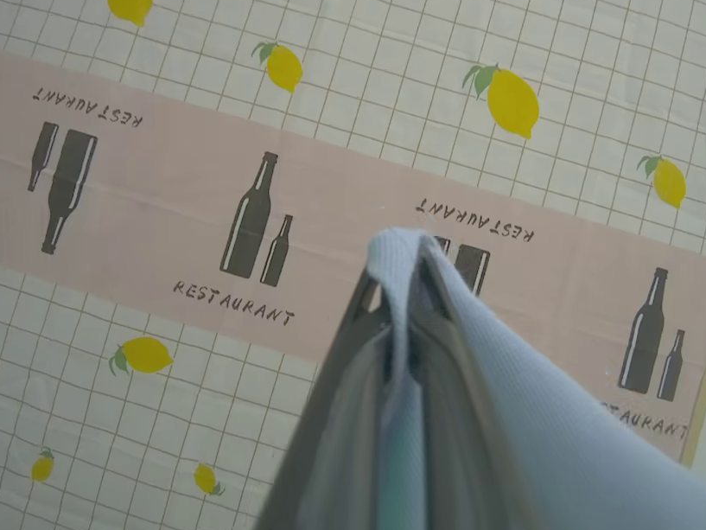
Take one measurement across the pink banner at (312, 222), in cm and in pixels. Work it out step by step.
True span ≈ 29.8 cm
Opposite edges: (276, 348), (335, 147)
Span in the image = √((335 − 276)² + (348 − 147)²) = 209 px
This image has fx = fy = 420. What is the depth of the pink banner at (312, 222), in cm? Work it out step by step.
Distance = focal length × true span / span in the image = 420 × 29.8 / 209 = 59.9 cm
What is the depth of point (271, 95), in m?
0.606
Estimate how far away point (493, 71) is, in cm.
62.1
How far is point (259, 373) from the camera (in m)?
0.588
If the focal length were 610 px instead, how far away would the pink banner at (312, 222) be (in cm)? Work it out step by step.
Distance = focal length × true span / span in the image = 610 × 29.8 / 209 = 87.0 cm
